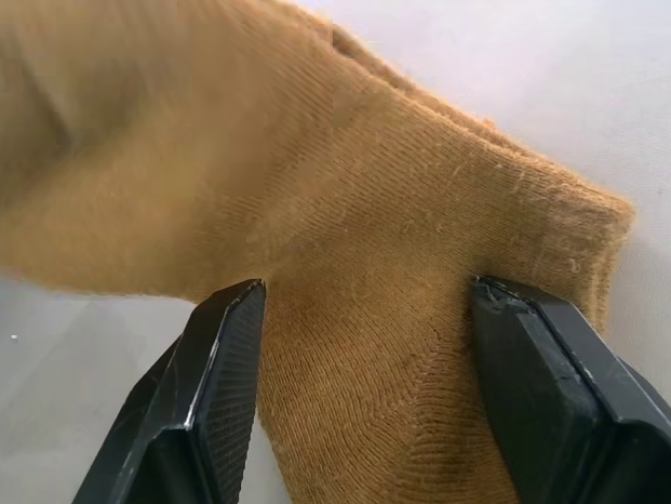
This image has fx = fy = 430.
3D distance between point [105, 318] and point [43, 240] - 33 mm
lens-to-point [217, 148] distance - 102 mm
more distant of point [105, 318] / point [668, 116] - Point [105, 318]
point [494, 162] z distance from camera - 89 mm
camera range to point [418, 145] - 92 mm
